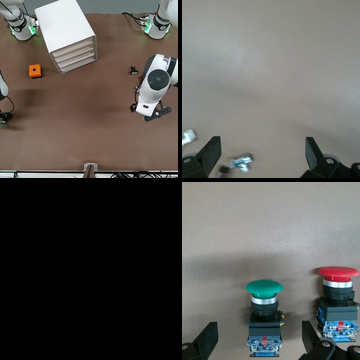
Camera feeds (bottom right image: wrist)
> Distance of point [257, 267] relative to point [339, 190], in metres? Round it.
0.13 m.
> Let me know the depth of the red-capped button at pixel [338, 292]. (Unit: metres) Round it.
0.14 m.
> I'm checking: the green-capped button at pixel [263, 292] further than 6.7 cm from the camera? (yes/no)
Yes.
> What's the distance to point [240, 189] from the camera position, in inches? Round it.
6 in.
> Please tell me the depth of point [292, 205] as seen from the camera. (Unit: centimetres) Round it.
16 cm.
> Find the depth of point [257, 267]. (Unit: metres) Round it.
0.17 m.
